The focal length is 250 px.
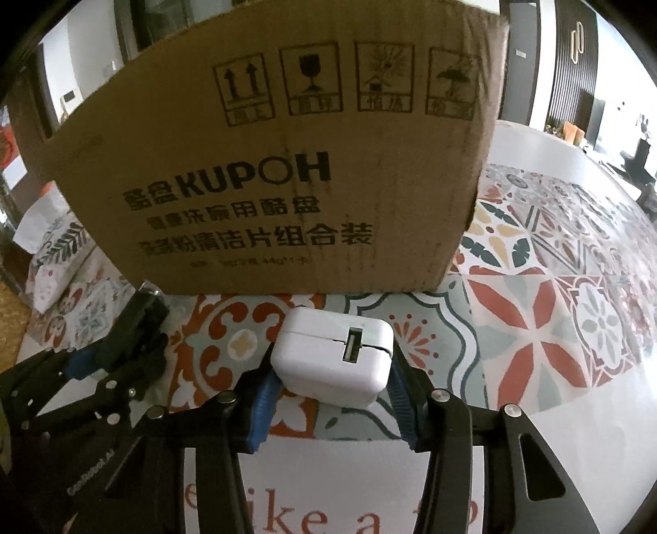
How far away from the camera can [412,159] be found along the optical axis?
3.00 inches

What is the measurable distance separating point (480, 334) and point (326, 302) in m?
0.095

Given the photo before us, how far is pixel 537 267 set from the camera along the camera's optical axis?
15.2 cm

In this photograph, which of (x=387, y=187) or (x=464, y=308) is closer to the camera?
(x=387, y=187)

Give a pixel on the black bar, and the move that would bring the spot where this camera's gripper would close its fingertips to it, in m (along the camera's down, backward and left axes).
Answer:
(137,332), offset (-0.005, 0.005, 0.125)

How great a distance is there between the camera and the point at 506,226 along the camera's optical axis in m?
0.181

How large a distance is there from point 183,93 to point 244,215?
0.192 feet

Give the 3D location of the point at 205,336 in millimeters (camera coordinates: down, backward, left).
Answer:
(34, -143, 80)

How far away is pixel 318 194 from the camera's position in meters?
0.092

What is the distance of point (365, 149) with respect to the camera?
7.5cm

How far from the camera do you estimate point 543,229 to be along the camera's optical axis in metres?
0.177

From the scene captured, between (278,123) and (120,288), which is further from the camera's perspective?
(120,288)

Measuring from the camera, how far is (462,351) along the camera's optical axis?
4.86 inches

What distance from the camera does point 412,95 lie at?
5.7 centimetres

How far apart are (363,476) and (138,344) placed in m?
0.150

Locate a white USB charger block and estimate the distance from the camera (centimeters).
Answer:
[334,356], 8.5 centimeters

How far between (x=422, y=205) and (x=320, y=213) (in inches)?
1.62

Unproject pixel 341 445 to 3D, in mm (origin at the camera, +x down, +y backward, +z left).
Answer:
(77, -102, -4)

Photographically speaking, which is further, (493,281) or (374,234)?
(493,281)
